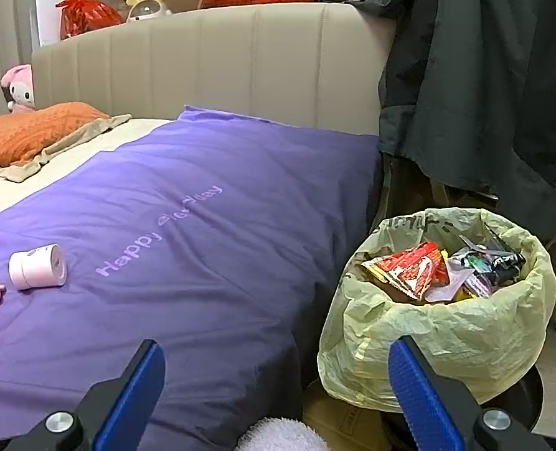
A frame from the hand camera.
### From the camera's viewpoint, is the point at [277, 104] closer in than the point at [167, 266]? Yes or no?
no

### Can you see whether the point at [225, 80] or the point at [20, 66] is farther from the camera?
point at [20, 66]

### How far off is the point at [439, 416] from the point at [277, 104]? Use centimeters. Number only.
98.6

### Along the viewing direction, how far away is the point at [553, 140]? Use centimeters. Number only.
53.1

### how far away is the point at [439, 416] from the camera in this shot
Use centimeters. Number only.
7.3

